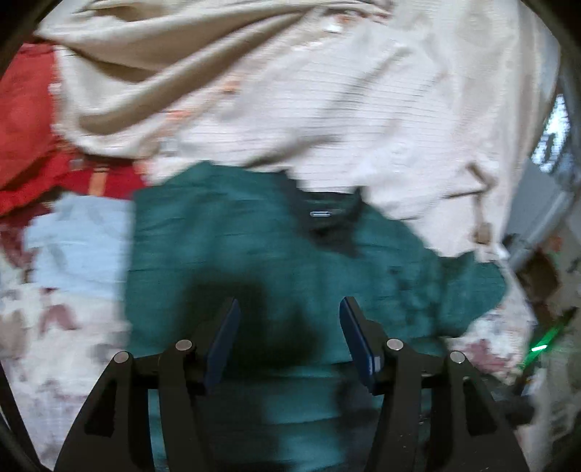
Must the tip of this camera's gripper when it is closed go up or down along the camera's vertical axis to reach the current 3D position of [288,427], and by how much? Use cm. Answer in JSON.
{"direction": "down", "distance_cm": 12.7}

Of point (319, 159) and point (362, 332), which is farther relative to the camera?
point (319, 159)

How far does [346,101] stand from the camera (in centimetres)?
30.5

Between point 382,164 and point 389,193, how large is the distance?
0.057m

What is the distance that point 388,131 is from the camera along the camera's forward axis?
1.215 feet

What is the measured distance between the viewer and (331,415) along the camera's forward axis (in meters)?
0.168

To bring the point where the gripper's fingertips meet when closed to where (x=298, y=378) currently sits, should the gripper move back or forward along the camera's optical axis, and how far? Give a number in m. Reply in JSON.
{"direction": "forward", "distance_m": 0.062}

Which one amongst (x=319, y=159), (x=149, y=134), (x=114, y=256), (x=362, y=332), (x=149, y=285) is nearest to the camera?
(x=362, y=332)

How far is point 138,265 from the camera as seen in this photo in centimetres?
19.5

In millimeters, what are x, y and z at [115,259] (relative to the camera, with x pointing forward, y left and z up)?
(214, 217, -19)

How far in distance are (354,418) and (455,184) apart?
1.687 feet

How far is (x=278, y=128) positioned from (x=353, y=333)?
0.931ft

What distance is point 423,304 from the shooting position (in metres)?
0.322

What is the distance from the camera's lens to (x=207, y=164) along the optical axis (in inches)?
10.28

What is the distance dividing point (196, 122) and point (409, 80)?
41.3cm

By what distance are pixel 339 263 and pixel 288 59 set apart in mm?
306

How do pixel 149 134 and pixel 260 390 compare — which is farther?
pixel 149 134

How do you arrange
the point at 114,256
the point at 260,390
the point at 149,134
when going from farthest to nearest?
the point at 149,134
the point at 114,256
the point at 260,390

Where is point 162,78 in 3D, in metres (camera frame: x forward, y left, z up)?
(0.209, 0.178, 0.230)

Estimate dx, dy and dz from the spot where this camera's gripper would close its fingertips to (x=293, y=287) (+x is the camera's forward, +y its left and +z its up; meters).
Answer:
(0.111, -0.003, -0.013)

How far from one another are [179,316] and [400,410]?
20.2 centimetres

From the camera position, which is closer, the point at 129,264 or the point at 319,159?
the point at 129,264

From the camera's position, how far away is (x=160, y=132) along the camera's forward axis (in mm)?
252

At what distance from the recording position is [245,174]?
0.288 meters

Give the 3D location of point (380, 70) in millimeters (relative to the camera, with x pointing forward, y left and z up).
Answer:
(294, -165, 316)

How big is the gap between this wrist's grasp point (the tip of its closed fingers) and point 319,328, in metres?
0.119

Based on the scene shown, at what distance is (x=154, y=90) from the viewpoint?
0.719 ft
